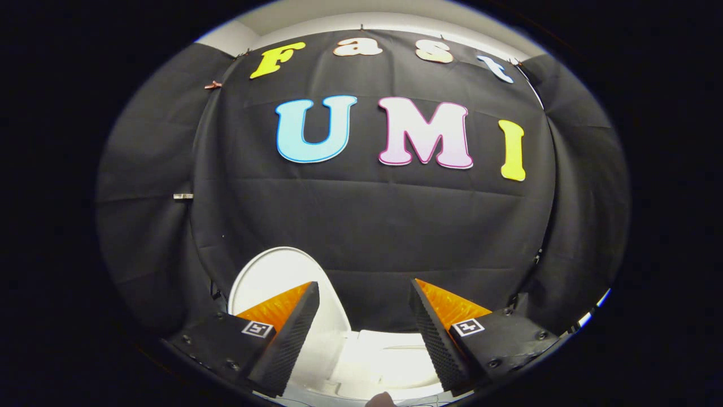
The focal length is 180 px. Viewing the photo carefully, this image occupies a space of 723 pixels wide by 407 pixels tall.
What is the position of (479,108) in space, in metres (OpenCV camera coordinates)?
(0.495, -0.488, 0.563)

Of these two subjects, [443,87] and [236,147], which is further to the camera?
[236,147]

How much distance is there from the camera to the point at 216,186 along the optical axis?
0.681m

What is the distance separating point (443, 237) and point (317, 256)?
20.46 inches

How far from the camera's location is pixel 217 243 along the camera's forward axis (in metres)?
0.742

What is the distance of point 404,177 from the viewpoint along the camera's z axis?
2.098 feet

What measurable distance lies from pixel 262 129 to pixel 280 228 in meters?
0.503

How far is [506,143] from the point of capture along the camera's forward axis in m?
0.579

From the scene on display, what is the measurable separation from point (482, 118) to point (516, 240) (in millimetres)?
676

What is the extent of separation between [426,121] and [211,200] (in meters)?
1.095

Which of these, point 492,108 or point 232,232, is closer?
point 492,108

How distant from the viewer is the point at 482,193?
63.1 cm

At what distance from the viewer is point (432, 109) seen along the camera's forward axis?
58.4 centimetres

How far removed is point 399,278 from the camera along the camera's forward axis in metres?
0.710

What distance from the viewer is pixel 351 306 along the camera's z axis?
75.1cm

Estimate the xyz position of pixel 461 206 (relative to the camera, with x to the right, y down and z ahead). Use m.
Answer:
(0.372, 0.000, 0.645)

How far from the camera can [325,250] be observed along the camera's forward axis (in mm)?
703

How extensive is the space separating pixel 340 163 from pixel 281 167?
0.241 meters

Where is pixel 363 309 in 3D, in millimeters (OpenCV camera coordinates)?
(-16, 578, 752)

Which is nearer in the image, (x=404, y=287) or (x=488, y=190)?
(x=488, y=190)

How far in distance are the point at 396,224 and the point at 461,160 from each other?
1.248 ft
